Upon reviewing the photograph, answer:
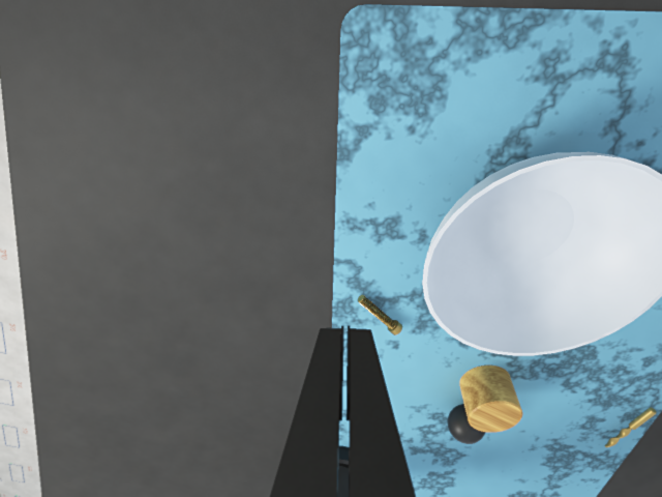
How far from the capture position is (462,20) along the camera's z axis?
272 millimetres

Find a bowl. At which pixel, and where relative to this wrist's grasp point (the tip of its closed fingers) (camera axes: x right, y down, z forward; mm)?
(548, 254), offset (171, -20, 245)

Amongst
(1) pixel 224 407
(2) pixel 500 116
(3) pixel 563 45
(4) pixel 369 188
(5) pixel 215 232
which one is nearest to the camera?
(3) pixel 563 45

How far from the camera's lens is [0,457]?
70.61 inches

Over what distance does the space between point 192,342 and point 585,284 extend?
35.3 centimetres

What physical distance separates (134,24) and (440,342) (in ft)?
1.168

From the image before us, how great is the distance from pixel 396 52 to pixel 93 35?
18.7 cm

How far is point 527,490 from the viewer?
60.8 cm

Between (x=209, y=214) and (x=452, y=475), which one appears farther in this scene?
(x=452, y=475)

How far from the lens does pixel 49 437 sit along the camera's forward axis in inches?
21.97

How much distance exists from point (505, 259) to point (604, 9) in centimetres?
18.2

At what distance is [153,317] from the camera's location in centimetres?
42.9

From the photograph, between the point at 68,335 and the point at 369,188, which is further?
the point at 68,335

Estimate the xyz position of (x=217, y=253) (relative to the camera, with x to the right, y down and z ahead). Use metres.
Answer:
(-0.094, 0.004, 0.382)

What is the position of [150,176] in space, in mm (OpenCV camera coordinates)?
(-134, -53, 340)

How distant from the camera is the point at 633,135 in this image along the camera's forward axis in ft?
1.023

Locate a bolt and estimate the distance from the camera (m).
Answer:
(381, 316), 0.408 m

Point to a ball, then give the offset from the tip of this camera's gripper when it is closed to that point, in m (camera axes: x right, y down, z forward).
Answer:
(462, 427), offset (0.130, 0.157, 0.344)

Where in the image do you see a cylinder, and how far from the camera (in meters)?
[490,399], 0.427 meters

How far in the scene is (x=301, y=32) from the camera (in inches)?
10.97

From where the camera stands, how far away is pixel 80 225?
14.49 inches
